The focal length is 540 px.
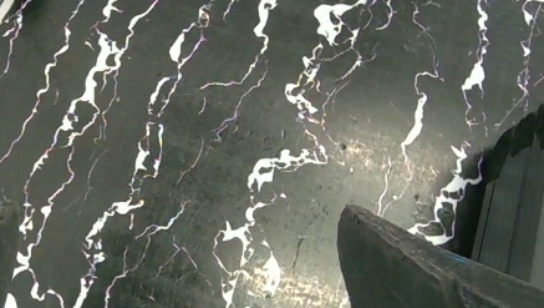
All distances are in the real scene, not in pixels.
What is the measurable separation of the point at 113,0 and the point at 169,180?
16.8 centimetres

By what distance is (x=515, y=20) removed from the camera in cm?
48.9

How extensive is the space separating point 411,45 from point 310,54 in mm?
85

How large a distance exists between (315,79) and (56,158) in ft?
0.697

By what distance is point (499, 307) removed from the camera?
8.4 cm

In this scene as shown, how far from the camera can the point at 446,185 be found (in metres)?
0.425

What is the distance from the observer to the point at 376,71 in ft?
1.483

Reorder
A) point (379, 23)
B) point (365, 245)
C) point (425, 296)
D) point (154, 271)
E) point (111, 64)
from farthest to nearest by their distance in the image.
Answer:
point (379, 23) > point (111, 64) > point (154, 271) > point (365, 245) > point (425, 296)

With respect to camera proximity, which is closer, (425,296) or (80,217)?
(425,296)

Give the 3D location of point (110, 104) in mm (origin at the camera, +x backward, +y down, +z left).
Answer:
(-409, -39, 127)

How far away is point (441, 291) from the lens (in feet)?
0.318

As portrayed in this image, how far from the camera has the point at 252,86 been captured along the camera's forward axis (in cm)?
43.2

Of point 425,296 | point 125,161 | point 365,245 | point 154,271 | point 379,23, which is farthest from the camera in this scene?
point 379,23

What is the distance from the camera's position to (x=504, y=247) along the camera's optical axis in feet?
1.143

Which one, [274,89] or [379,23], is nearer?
[274,89]

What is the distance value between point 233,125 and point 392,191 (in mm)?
128

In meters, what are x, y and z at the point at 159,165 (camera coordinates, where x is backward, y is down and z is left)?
(-0.397, 0.008, 0.084)

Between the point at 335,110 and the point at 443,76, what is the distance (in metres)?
0.096

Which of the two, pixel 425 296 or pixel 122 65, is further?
pixel 122 65

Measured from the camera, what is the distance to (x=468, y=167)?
0.433m

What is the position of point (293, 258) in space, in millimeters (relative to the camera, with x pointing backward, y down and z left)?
(-387, 74, -14)

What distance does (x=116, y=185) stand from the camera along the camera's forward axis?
38.7 cm

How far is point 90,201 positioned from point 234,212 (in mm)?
106
